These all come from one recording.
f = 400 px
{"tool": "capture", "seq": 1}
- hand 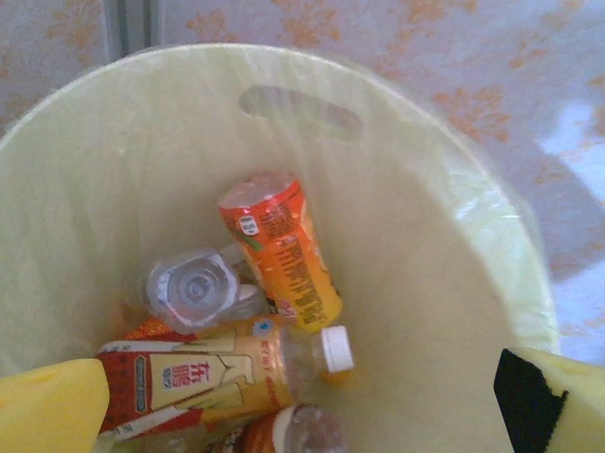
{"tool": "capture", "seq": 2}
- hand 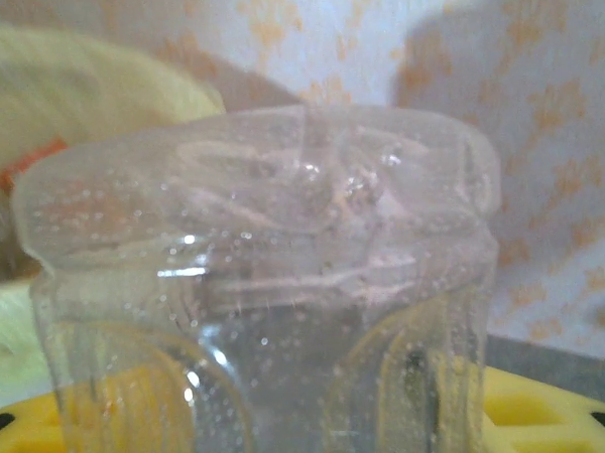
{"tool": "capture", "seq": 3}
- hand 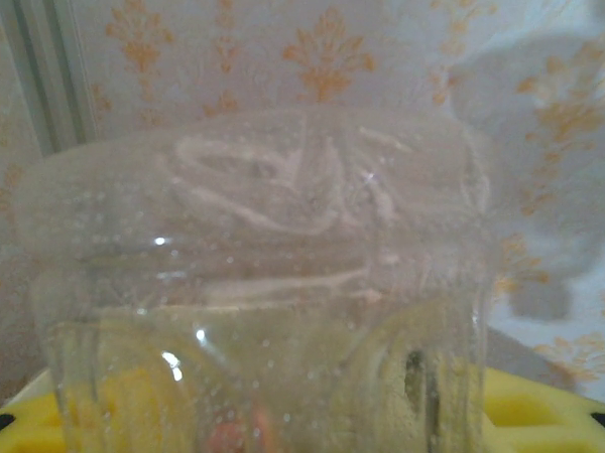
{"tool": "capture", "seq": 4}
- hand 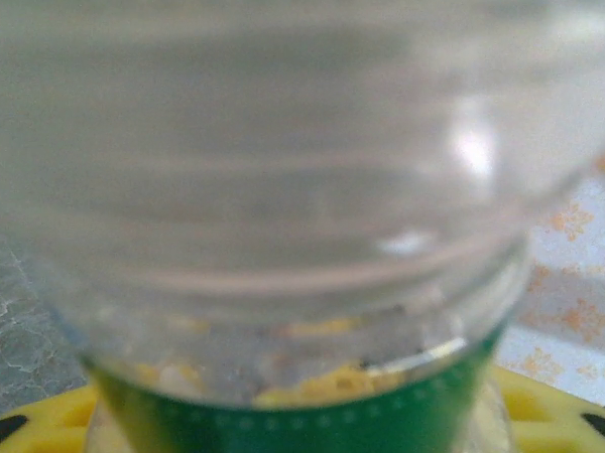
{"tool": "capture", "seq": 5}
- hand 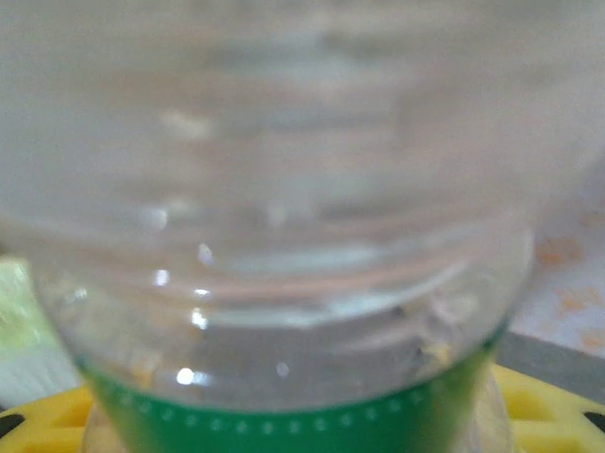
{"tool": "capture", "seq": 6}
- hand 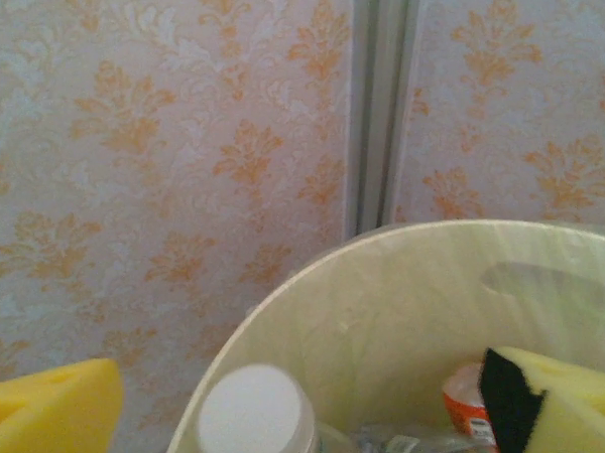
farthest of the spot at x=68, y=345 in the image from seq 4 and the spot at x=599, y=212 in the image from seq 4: The spot at x=599, y=212 in the image from seq 4.
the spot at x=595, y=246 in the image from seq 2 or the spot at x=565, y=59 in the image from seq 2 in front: The spot at x=565, y=59 in the image from seq 2.
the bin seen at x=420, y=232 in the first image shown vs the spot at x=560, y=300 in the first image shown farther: The spot at x=560, y=300 in the first image shown.
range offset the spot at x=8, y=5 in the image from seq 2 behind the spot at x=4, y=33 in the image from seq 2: 5 cm.
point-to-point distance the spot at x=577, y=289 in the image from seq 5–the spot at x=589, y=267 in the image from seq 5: 4 cm.
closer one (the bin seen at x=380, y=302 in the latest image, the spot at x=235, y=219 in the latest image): The bin seen at x=380, y=302 in the latest image.
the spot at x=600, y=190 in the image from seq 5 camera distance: 40 cm.
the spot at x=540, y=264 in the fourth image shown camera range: 58 cm.
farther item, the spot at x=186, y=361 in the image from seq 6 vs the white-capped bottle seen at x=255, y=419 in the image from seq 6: The spot at x=186, y=361 in the image from seq 6.
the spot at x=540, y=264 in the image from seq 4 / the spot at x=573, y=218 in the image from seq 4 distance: 8 cm.
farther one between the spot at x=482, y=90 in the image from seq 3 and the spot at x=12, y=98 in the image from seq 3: The spot at x=12, y=98 in the image from seq 3.
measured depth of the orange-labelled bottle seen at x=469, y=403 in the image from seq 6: 22 cm.
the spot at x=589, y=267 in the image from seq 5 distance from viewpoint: 47 cm.
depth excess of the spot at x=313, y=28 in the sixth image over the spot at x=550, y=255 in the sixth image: 6 cm.
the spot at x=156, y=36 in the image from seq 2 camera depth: 36 cm.
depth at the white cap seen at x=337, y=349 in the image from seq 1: 27 cm.
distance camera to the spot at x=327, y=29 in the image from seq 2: 35 cm.
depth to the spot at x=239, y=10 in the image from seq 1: 31 cm.
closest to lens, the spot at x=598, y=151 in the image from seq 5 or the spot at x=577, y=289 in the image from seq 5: The spot at x=598, y=151 in the image from seq 5.
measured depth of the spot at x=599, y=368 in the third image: 29 cm.
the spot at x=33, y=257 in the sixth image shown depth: 23 cm.
